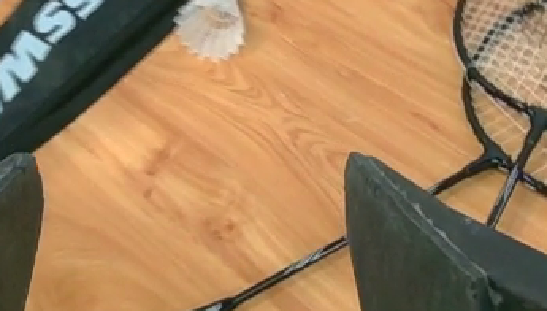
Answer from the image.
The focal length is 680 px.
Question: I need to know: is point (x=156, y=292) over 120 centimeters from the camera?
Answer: no

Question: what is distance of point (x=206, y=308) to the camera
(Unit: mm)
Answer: 473 millimeters

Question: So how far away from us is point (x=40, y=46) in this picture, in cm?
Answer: 65.0 centimeters

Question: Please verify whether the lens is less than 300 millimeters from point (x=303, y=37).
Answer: no

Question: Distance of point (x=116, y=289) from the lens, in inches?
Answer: 20.1 inches

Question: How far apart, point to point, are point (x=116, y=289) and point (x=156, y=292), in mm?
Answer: 32 millimeters

